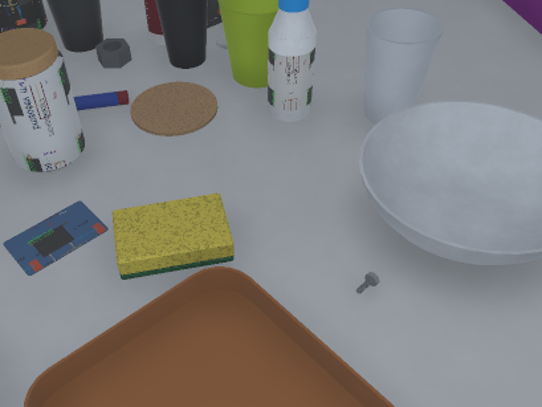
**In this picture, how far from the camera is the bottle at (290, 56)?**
~0.620 m.

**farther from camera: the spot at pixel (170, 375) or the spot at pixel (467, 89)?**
The spot at pixel (467, 89).

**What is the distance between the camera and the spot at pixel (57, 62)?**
~0.558 m.

